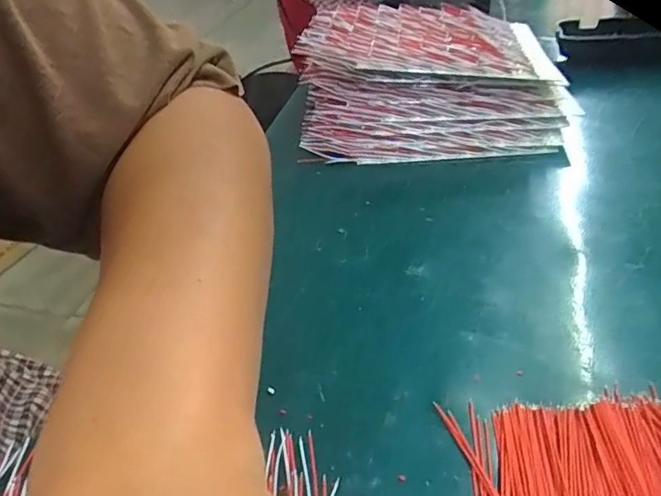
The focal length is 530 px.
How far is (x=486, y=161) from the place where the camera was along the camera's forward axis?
37.3 cm

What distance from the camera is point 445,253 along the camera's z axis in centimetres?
29.7

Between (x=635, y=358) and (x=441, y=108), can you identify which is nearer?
(x=635, y=358)

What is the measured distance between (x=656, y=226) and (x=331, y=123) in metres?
0.22

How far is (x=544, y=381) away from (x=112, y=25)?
0.23 metres

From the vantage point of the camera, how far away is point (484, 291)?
0.27 metres

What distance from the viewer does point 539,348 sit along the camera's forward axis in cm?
24.2

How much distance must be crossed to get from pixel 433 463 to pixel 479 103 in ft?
0.85

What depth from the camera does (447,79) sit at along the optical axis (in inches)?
14.54

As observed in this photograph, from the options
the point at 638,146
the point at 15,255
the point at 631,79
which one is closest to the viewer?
the point at 638,146

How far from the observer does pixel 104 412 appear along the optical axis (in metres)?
0.14

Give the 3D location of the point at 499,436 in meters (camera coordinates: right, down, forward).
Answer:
(0.067, 0.074, 0.209)

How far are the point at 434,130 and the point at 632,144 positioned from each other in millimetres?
137

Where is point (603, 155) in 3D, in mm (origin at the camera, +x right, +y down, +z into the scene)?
(184, -62, 359)

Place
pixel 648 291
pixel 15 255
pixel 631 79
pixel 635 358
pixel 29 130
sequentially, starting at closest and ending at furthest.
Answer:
pixel 29 130
pixel 635 358
pixel 648 291
pixel 631 79
pixel 15 255

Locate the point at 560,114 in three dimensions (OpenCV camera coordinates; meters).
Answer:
(0.160, -0.093, 0.369)

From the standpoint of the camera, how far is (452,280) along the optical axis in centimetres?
28.0

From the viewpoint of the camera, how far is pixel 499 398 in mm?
222

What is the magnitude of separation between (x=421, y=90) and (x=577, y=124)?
0.11 metres

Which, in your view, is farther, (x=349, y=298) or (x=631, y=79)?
(x=631, y=79)

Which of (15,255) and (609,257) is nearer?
(609,257)

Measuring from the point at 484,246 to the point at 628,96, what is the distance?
231 mm

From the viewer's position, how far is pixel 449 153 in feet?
1.23
